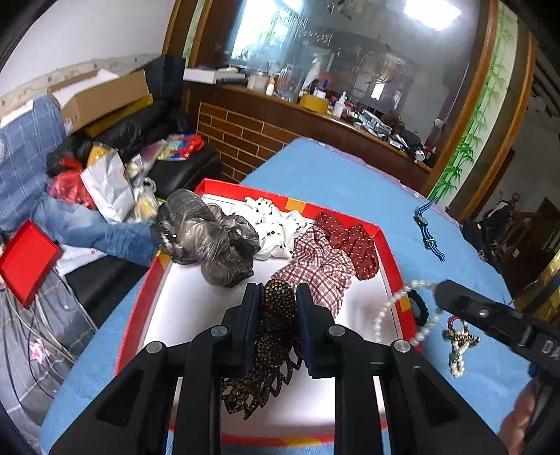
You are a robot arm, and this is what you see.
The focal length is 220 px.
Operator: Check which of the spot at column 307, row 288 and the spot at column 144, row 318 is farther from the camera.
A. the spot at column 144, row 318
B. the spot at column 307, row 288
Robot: A
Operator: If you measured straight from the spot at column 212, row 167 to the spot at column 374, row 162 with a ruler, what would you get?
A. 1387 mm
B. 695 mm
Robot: B
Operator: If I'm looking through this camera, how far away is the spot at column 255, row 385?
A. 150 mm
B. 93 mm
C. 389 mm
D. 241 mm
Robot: B
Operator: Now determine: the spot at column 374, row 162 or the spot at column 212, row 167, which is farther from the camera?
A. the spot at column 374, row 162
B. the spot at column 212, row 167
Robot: B
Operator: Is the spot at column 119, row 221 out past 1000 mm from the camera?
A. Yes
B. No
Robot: B
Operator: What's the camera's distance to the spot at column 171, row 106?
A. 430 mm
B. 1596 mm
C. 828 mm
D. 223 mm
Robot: C
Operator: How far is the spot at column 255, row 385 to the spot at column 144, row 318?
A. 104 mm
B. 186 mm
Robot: A
